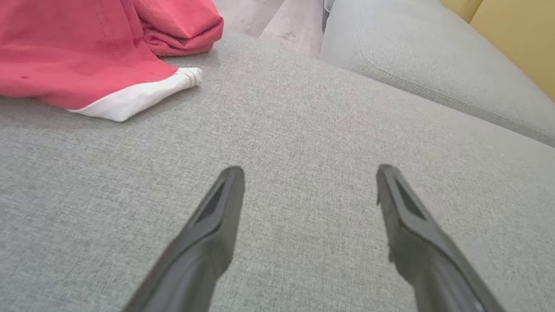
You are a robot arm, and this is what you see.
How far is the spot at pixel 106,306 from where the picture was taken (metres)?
Around 0.146 meters
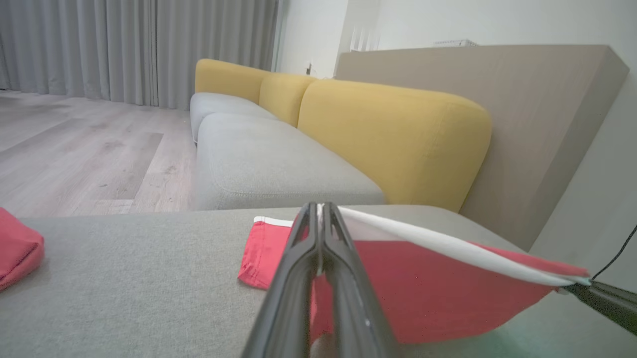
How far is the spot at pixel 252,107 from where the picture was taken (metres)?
Around 1.991 meters
